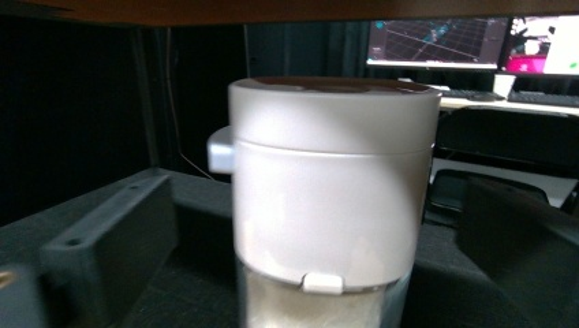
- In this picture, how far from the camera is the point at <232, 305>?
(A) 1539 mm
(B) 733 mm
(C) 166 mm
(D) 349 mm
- (D)
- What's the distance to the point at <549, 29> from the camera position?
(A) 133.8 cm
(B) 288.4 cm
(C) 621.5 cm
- (A)
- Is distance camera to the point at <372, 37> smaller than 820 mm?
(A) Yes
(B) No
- (B)
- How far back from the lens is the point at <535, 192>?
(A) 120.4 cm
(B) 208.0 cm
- (A)
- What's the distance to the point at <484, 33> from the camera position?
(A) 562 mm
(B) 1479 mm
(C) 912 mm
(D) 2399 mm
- (B)
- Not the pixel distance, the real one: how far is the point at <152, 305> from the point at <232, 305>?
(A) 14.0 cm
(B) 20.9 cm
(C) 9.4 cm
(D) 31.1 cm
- (C)
